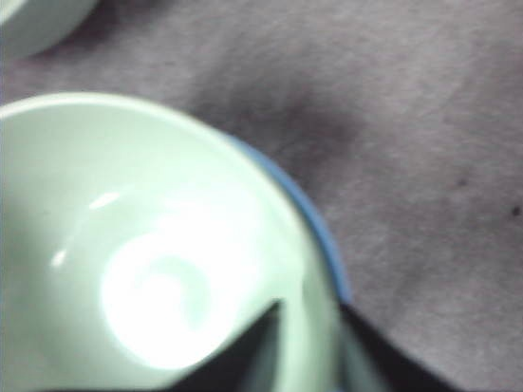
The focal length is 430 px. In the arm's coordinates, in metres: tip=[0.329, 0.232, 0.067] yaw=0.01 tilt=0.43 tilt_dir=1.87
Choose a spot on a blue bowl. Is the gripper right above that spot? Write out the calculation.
Blue bowl: pixel (326, 247)
Spot straight below the gripper: (309, 308)
Offset right in the image ≈ 0.005 m
Offset up in the image ≈ 0.020 m
Image right, in the arm's axes = (cos(yaw), sin(yaw)) = (cos(0.01), sin(0.01)) = (1.000, 0.010)
Image up, in the arm's axes = (-sin(yaw), cos(yaw)) = (-0.010, 1.000)
Move = offset right × image right + offset up × image up = 0.005 × (1.000, 0.010) + 0.020 × (-0.010, 1.000) = (0.005, 0.020) m
Target = tip + move = (0.329, 0.232) + (0.005, 0.020) = (0.334, 0.252) m
Distance to move = √(0.005² + 0.020²) = 0.021 m
Lined up (within 0.02 m)? 0.021 ≥ 0.02, so no
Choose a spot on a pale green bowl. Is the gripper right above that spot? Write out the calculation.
Pale green bowl: pixel (160, 257)
Spot straight below the gripper: (309, 308)
Offset right in the image ≈ -0.069 m
Offset up in the image ≈ 0.015 m
Image right, in the arm's axes = (cos(yaw), sin(yaw)) = (cos(0.01), sin(0.01)) = (1.000, 0.010)
Image up, in the arm's axes = (-sin(yaw), cos(yaw)) = (-0.010, 1.000)
Move = offset right × image right + offset up × image up = -0.069 × (1.000, 0.010) + 0.015 × (-0.010, 1.000) = (-0.069, 0.014) m
Target = tip + move = (0.329, 0.232) + (-0.069, 0.014) = (0.260, 0.246) m
Distance to move = √((-0.069)² + 0.014²) = 0.070 m
Lined up (within 0.02 m)? 0.070 ≥ 0.02, so no
